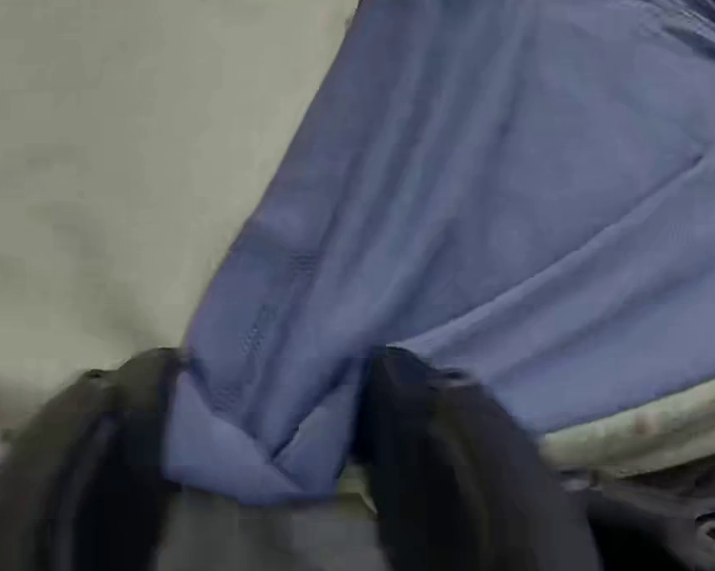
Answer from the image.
**What's the extra depth of point [578, 148] beyond point [521, 335]? No need to be exact. Tell me briefly.**
1 in, approximately.

**What's the extra depth of point [470, 6] beyond point [33, 153]? No need to be exact. Tell me briefly.**
3 in, approximately.

**What's the extra depth of point [597, 111] beyond point [349, 219]? No need to be exact. Tell me briefly.**
2 in, approximately.

